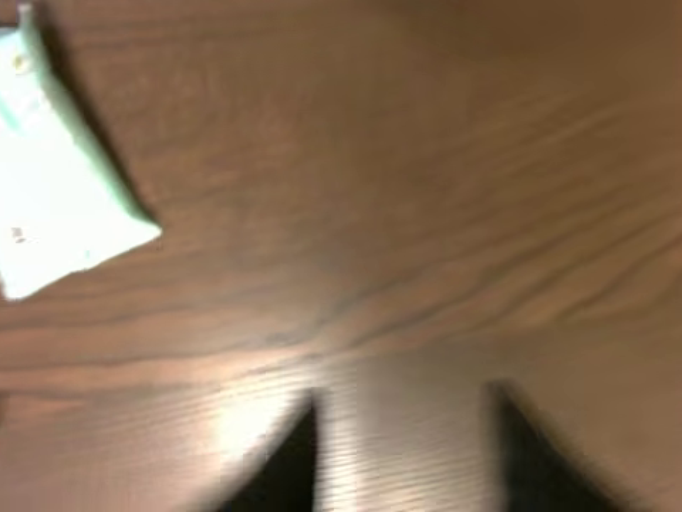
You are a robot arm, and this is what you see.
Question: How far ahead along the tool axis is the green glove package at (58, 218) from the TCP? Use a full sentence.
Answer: The remaining forward travel before the fingers are even with the green glove package at (58, 218) is 163mm.

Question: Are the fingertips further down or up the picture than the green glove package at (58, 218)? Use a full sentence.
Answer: In the picture, the fingertips appear further down.

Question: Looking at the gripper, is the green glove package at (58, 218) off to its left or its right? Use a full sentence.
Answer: In this image, the green glove package at (58, 218) sits on the gripper's left.

